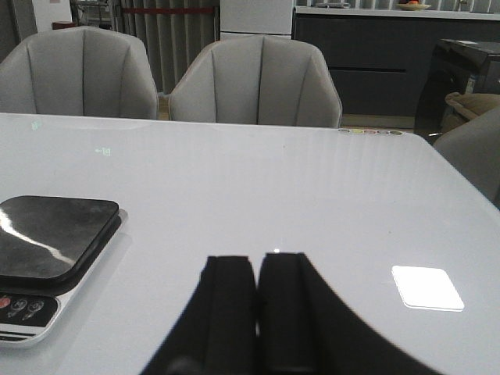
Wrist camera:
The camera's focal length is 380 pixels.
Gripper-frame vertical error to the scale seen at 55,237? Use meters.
0.120m down
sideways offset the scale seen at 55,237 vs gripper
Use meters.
0.196m to the left
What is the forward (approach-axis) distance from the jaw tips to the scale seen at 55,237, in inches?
9.5in
